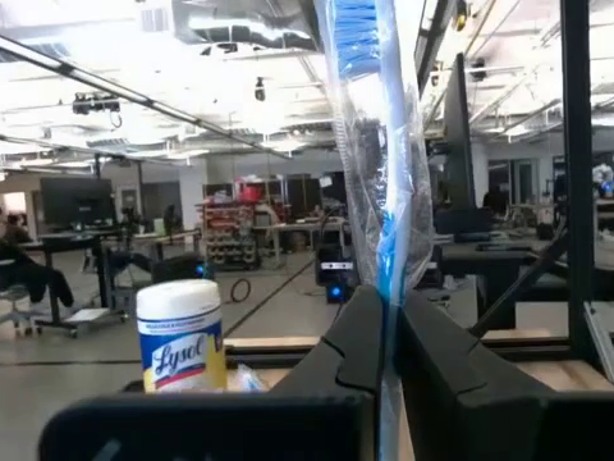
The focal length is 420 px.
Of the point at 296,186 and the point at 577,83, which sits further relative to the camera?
the point at 296,186

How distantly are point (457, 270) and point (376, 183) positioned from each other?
1.104 meters

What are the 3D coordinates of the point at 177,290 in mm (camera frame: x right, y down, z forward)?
(-172, 80, 574)

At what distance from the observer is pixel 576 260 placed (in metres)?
0.704

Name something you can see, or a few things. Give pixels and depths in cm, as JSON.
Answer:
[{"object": "wrapped toothbrush", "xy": [371, 153], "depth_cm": 11.2}]

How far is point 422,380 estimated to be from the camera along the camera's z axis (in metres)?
0.073

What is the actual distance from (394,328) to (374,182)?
0.040 metres

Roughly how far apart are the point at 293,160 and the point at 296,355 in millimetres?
4918

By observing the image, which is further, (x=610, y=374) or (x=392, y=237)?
(x=610, y=374)

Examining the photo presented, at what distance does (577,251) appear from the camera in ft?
2.300

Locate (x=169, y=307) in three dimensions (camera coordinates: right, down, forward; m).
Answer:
(-0.177, 0.101, 0.558)

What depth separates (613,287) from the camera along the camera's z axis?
0.934 metres

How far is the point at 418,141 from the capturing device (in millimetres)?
110

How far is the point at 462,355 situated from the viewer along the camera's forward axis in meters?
0.067

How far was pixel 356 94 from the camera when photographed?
113mm

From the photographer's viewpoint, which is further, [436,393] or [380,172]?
[380,172]

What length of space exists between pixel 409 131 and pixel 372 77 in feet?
0.058

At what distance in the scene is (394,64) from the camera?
0.356ft
